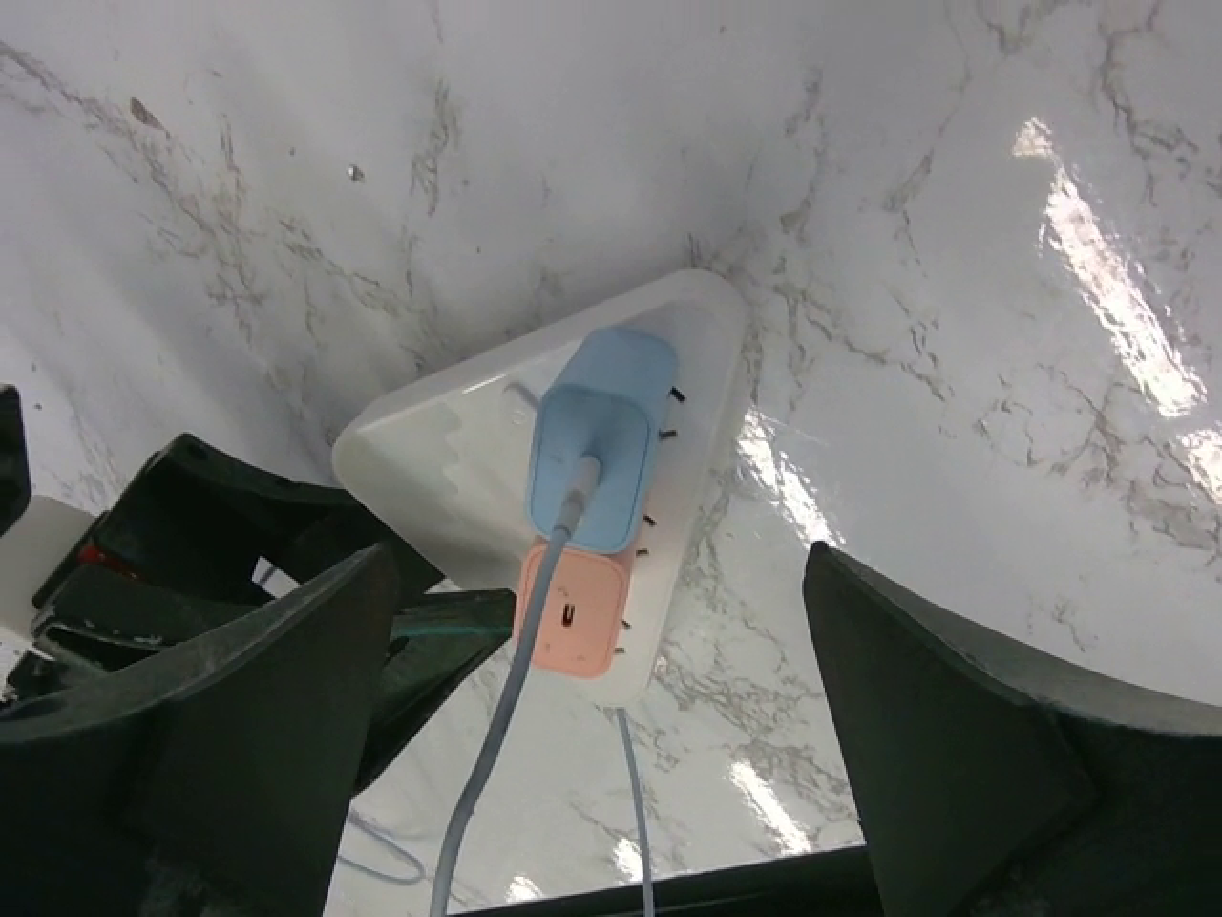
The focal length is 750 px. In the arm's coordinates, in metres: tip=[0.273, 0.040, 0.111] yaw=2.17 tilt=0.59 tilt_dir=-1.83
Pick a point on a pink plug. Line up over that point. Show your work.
Pink plug: at (573, 608)
Where the gripper would land: (644, 507)
Gap right in the picture ≈ -0.018 m
Gap up in the picture ≈ -0.034 m
Picture right, in the arm's axes = (cos(yaw), sin(yaw)) = (cos(2.17), sin(2.17)) = (-0.564, 0.826)
Picture up, in the arm's axes = (-sin(yaw), cos(yaw)) = (-0.826, -0.564)
Move = gap right × picture right + gap up × picture up = -0.018 × (-0.564, 0.826) + (-0.034) × (-0.826, -0.564) = (0.038, 0.004) m
New position = tip + move = (0.273, 0.040) + (0.038, 0.004) = (0.311, 0.044) m
Distance to move = √(0.038² + 0.004²) = 0.038 m
Lined up before moving (within 0.02 m)? 0.038 ≥ 0.02, so no
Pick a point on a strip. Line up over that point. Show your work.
Strip: at (688, 363)
Where the gripper would land: (644, 507)
Gap right in the picture ≈ -0.004 m
Gap up in the picture ≈ 0.021 m
Picture right, in the arm's axes = (cos(yaw), sin(yaw)) = (cos(2.17), sin(2.17)) = (-0.564, 0.826)
Picture up, in the arm's axes = (-sin(yaw), cos(yaw)) = (-0.826, -0.564)
Move = gap right × picture right + gap up × picture up = -0.004 × (-0.564, 0.826) + 0.021 × (-0.826, -0.564) = (-0.015, -0.015) m
New position = tip + move = (0.273, 0.040) + (-0.015, -0.015) = (0.258, 0.025) m
Distance to move = √((-0.015)² + (-0.015)²) = 0.021 m
Lined up before moving (within 0.02 m)? 0.021 ≥ 0.02, so no
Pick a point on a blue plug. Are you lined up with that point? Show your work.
Blue plug: at (596, 449)
Where the gripper would land: (644, 507)
Gap right in the picture ≈ -0.010 m
Gap up in the picture ≈ 0.013 m
Picture right, in the arm's axes = (cos(yaw), sin(yaw)) = (cos(2.17), sin(2.17)) = (-0.564, 0.826)
Picture up, in the arm's axes = (-sin(yaw), cos(yaw)) = (-0.826, -0.564)
Move = gap right × picture right + gap up × picture up = -0.010 × (-0.564, 0.826) + 0.013 × (-0.826, -0.564) = (-0.005, -0.016) m
New position = tip + move = (0.273, 0.040) + (-0.005, -0.016) = (0.268, 0.024) m
Distance to move = √((-0.005)² + (-0.016)²) = 0.017 m
Lined up (within 0.02 m)? 0.017 < 0.02, so yes
